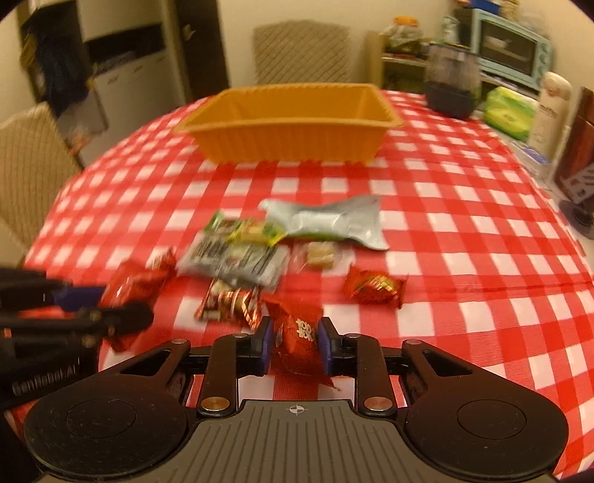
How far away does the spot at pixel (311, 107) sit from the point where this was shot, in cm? ~43.4 centimetres
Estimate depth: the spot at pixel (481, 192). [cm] ~29.0 centimetres
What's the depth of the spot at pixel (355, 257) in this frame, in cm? ~23.1 centimetres
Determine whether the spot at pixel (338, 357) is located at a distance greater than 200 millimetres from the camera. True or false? false
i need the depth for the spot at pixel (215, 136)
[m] ~0.306 metres
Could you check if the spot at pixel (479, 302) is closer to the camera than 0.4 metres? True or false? true
